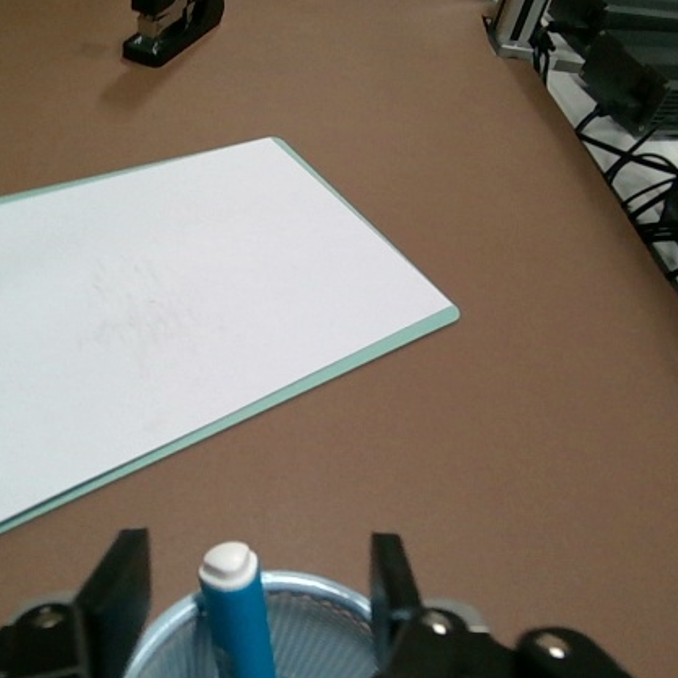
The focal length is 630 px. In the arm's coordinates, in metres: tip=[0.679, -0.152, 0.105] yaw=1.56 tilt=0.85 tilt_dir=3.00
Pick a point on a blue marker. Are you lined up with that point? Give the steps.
Blue marker: at (230, 573)
Where the gripper would land if lowered straight down: (263, 565)
Error right in the picture ~ -0.009 m
Error up in the picture ~ -0.005 m
Picture right, in the arm's axes = (cos(yaw), sin(yaw)) = (cos(1.56), sin(1.56)) = (0.011, 1.000)
Picture up, in the arm's axes = (-sin(yaw), cos(yaw)) = (-1.000, 0.011)
Move = error right * picture right + error up * picture up = -0.009 * (0.011, 1.000) + (-0.005) * (-1.000, 0.011) = (0.005, -0.009) m
New position = tip + move = (0.679, -0.152) + (0.005, -0.009) = (0.684, -0.161) m
Distance to move = sqrt(0.005**2 + (-0.009)**2) = 0.010 m
Lined up (within 0.02 m)? 0.010 < 0.02, so yes
